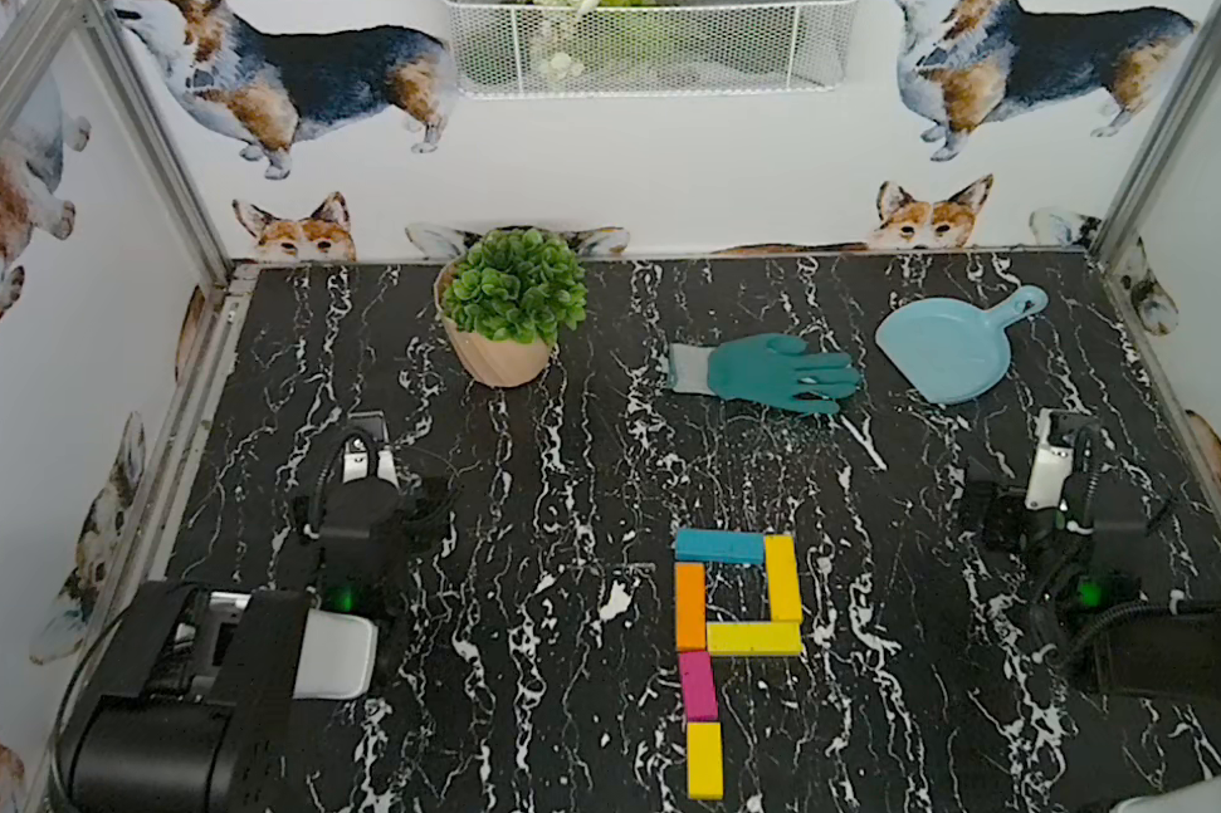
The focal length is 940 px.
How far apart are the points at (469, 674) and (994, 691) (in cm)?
49.3
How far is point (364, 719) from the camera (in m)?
0.87
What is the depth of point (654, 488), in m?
1.02
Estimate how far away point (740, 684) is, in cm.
88.3
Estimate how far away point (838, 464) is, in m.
1.04
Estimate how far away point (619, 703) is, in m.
0.87
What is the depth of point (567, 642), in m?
0.91
